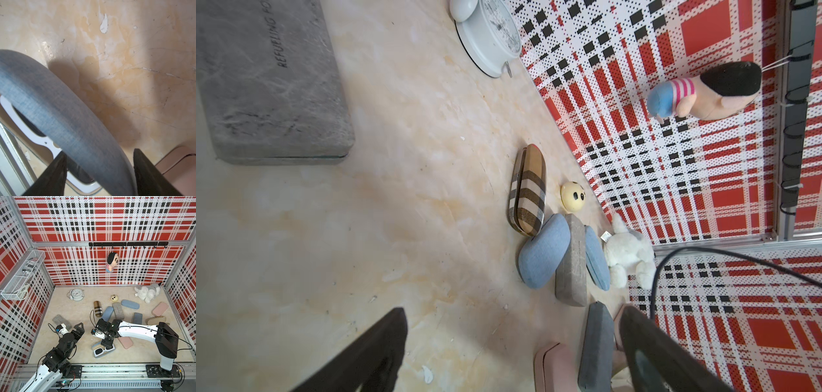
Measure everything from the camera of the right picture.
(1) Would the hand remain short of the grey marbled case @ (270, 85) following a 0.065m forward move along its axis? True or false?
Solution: True.
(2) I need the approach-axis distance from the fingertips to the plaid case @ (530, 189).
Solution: Ignoring sideways offset, the plaid case @ (530, 189) is ahead of the fingertips along the gripper's axis by 239mm.
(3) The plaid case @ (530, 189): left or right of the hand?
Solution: In this image, the plaid case @ (530, 189) sits on the gripper's right.
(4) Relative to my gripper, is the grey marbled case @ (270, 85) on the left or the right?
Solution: The grey marbled case @ (270, 85) is positioned to the gripper's left.
